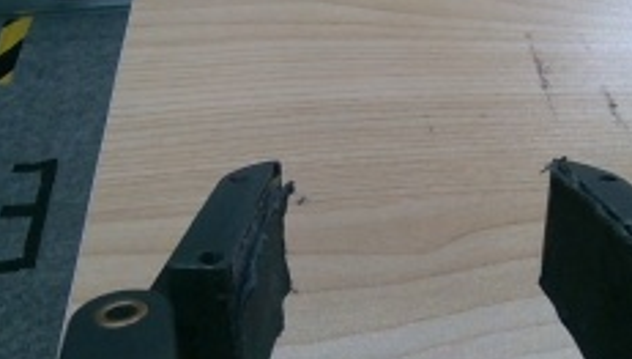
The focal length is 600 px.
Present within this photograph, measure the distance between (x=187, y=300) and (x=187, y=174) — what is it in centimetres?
11.6

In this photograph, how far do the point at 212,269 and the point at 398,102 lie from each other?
0.14 metres

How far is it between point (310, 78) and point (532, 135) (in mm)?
77

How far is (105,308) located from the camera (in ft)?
0.23

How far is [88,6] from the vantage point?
1196 millimetres

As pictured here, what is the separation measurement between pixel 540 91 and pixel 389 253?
83 mm

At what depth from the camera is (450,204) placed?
0.571ft

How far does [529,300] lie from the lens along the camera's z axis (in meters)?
0.15

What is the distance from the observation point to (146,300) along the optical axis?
0.07m

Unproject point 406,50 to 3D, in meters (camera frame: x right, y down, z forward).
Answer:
(0.033, -0.047, 0.215)

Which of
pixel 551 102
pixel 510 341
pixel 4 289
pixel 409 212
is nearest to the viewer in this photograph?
pixel 510 341

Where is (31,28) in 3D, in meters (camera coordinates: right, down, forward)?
(-0.543, -0.289, 1.167)

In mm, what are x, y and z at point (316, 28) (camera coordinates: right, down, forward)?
(0, -57, 224)

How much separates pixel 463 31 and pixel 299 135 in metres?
0.08

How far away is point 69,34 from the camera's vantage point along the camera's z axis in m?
1.15

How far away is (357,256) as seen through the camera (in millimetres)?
165

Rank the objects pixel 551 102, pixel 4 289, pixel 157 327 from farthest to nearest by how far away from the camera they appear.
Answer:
pixel 4 289, pixel 551 102, pixel 157 327

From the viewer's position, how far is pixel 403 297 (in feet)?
0.52

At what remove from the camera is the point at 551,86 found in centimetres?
20.1

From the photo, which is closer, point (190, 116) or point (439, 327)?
point (439, 327)

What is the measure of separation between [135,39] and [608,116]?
170 mm

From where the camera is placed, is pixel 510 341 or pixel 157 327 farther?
pixel 510 341

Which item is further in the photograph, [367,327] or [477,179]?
[477,179]
